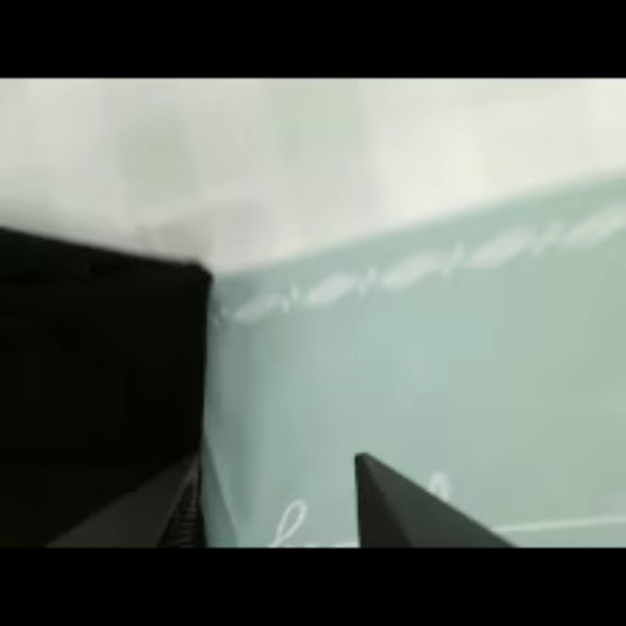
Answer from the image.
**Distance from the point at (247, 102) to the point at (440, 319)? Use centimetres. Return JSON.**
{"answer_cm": 13.2}

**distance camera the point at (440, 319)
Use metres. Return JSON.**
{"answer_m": 0.274}

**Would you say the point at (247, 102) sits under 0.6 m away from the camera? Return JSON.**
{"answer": true}

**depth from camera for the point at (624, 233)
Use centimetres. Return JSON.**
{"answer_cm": 24.7}

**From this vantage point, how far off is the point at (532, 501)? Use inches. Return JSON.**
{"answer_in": 10.5}

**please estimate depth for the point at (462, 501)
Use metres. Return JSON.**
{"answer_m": 0.279}

